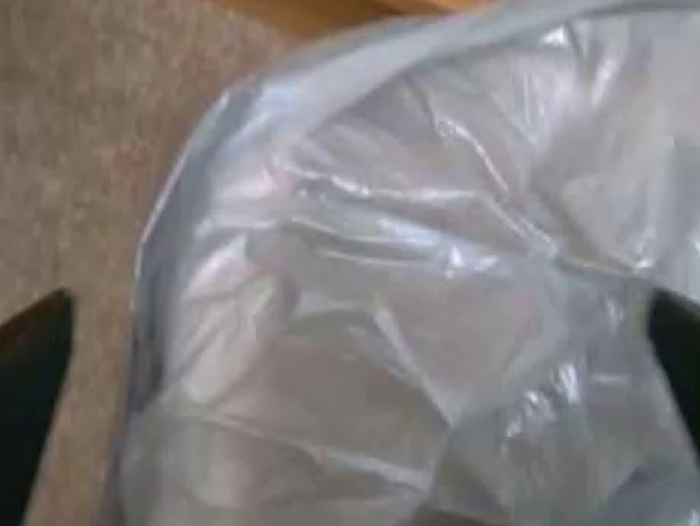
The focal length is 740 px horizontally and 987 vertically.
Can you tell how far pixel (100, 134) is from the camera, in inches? Close to 16.3 in.
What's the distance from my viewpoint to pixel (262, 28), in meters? Roughly 0.476 m.
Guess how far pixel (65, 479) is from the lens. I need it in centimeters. 35.0 cm from the camera.
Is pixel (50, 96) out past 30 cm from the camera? Yes.
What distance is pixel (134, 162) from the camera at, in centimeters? It's about 41.5 cm away.
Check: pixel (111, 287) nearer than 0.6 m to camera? Yes.
